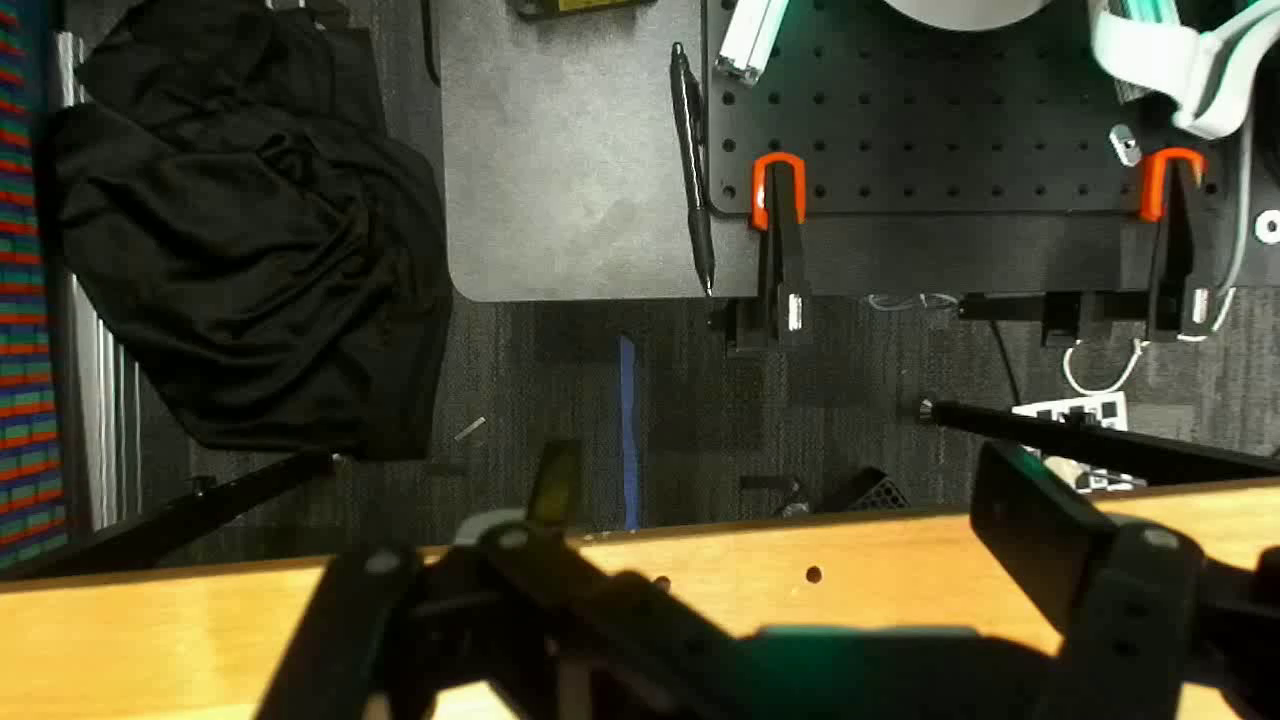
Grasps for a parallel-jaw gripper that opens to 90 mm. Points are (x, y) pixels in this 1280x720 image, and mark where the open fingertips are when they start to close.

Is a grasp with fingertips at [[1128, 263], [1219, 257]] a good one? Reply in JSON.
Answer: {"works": true}

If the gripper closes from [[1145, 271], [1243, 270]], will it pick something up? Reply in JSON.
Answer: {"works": true}

